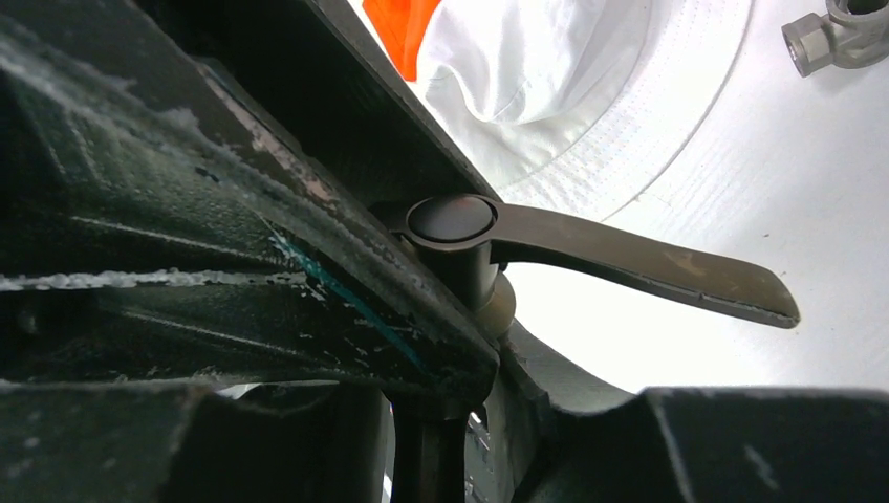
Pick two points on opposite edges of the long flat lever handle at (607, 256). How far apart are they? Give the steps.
Real span ≈ 7.2 cm
Edges: (394, 209), (791, 297)
Apparent span = √((791 - 394)² + (297 - 209)²) = 407 px
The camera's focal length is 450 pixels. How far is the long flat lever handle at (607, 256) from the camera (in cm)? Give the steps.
Distance = focal length · real span / apparent span = 450 · 7.2 / 407 = 8.0 cm
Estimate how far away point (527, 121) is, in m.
0.279
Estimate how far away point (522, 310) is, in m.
0.325
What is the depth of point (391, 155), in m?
0.092
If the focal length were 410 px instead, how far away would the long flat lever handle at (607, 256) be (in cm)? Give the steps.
Distance = focal length · real span / apparent span = 410 · 7.2 / 407 = 7.3 cm
